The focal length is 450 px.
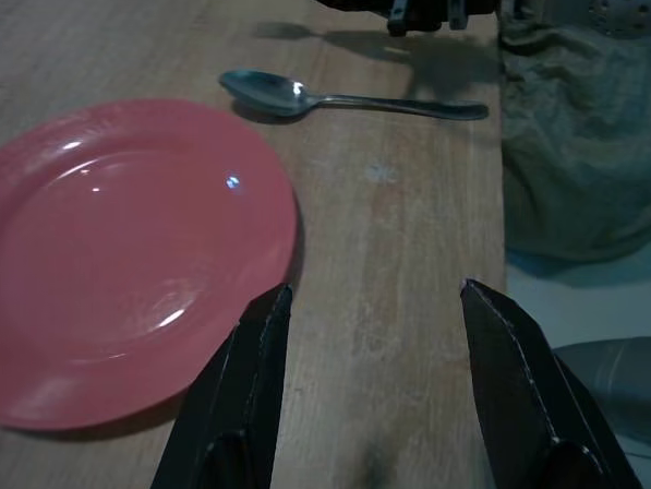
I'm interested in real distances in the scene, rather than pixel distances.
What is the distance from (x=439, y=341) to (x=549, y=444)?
160 millimetres

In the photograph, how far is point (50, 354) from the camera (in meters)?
0.205

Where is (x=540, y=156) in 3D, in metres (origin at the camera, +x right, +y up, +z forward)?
(0.355, 0.145, 0.725)

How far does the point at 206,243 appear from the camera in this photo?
0.788 feet

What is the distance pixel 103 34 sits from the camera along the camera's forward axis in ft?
1.137

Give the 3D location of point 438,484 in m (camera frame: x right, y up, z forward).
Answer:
(0.048, -0.101, 0.188)

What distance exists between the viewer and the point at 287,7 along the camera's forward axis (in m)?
0.364

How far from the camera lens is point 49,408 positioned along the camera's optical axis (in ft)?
0.618

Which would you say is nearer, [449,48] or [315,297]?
[315,297]

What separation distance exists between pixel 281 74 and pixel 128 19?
0.145 meters

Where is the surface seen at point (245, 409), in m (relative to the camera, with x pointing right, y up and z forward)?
(-0.012, -0.026, 0.069)

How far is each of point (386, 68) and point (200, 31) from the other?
0.150m

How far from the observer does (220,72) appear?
32.2 centimetres

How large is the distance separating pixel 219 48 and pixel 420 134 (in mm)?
169

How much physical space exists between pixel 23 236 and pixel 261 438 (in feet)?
0.747

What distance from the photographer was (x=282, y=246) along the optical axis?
0.237 meters

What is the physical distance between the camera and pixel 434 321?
22.9 centimetres

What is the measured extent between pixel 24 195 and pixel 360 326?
202 millimetres

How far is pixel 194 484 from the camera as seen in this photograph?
0.200 ft
